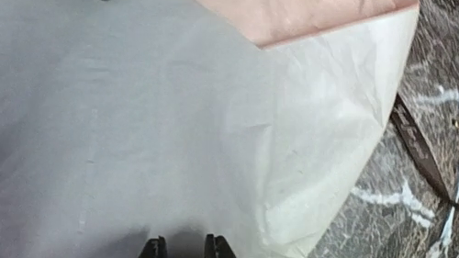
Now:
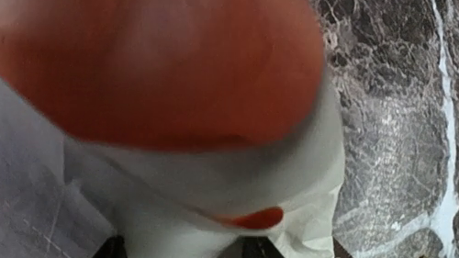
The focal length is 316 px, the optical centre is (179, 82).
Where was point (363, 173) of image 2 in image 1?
[426, 44]
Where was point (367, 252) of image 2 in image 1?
[424, 97]
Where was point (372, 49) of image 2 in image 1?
out of view
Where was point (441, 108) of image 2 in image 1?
out of view
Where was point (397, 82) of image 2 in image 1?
[449, 4]
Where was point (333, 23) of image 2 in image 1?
out of view
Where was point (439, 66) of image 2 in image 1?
out of view
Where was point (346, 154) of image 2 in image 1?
[418, 27]
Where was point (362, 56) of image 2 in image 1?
out of view
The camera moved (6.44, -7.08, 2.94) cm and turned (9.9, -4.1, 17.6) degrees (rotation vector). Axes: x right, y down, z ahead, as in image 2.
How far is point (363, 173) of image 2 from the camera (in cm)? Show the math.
In image 1: (426, 44)
Lens distortion: too large to triangulate
Depth ≈ 9.6 cm
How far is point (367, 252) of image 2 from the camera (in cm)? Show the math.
In image 1: (424, 97)
Lens distortion: too large to triangulate
Depth ≈ 8.6 cm
